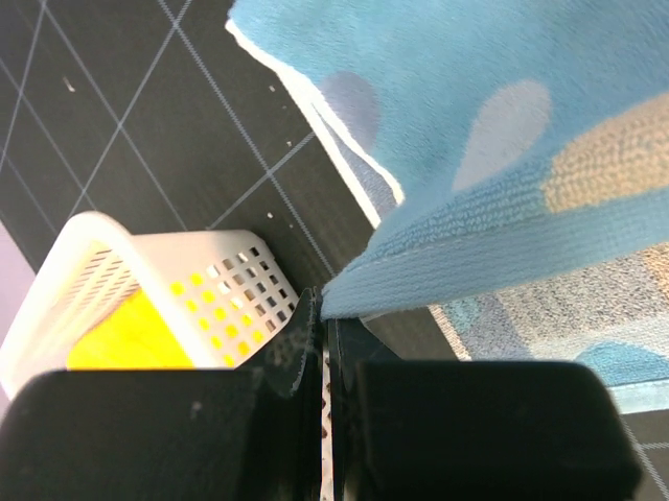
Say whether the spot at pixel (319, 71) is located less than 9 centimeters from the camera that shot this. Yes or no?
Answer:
no
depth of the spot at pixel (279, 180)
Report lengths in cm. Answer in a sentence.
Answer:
The spot at pixel (279, 180) appears at a camera distance of 25.1 centimeters.
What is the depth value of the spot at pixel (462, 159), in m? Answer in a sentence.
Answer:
The spot at pixel (462, 159) sits 0.168 meters from the camera.
